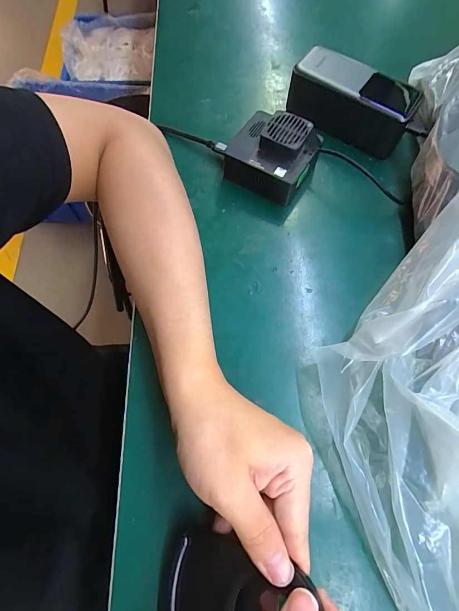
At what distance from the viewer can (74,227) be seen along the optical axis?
4.581 ft

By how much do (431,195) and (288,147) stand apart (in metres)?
0.136

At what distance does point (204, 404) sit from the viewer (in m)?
0.199

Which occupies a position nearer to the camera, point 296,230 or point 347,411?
point 347,411

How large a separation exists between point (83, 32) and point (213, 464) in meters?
1.802

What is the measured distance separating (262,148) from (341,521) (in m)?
0.323

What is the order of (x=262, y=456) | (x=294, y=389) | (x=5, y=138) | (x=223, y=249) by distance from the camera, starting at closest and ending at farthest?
(x=262, y=456) < (x=5, y=138) < (x=294, y=389) < (x=223, y=249)

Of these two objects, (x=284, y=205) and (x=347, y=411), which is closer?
(x=347, y=411)

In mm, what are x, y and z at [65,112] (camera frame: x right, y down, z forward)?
(-121, -142, 249)

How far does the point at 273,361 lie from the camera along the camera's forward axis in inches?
11.10

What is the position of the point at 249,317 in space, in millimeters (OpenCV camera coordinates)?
(17, 11, 299)

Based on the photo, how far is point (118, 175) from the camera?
0.834ft

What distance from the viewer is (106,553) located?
17.99 inches

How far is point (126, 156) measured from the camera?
255 mm

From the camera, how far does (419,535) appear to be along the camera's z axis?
205 mm

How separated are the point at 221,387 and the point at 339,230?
8.61 inches

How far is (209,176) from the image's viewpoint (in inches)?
14.03

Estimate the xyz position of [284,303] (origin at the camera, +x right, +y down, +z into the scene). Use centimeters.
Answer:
(4.9, -0.2, 30.1)

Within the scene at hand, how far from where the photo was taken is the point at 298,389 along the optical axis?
275mm

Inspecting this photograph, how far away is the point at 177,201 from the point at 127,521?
23.3 centimetres

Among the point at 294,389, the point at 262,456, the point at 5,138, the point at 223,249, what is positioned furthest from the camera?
the point at 223,249

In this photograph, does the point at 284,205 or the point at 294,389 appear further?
the point at 284,205

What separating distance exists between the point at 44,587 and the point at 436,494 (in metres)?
0.363
